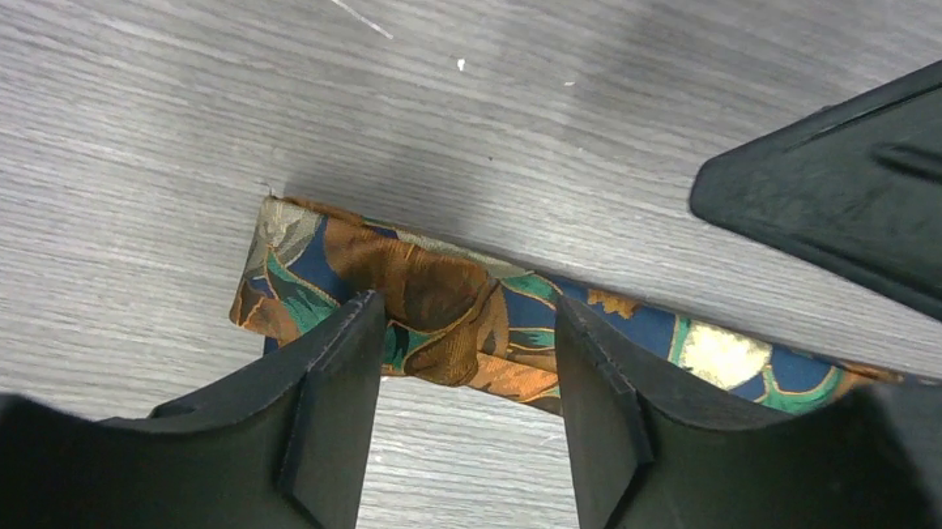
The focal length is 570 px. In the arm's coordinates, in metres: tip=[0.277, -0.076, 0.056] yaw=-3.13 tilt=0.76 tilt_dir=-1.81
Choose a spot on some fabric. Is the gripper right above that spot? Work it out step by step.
Fabric: at (471, 303)
Where the gripper would land: (467, 308)
Error right in the picture ≈ 0.001 m
Error up in the picture ≈ 0.001 m
Picture right, in the arm's axes = (cos(yaw), sin(yaw)) = (cos(-3.13), sin(-3.13)) = (-1.000, -0.012)
Picture up, in the arm's axes = (-sin(yaw), cos(yaw)) = (0.012, -1.000)
Move = error right × picture right + error up × picture up = 0.001 × (-1.000, -0.012) + 0.001 × (0.012, -1.000) = (-0.001, -0.001) m
Target = tip + move = (0.277, -0.076) + (-0.001, -0.001) = (0.276, -0.077) m
Length of the move = √((-0.001)² + (-0.001)²) = 0.001 m
Lined up (within 0.02 m)? 0.001 < 0.02, so yes
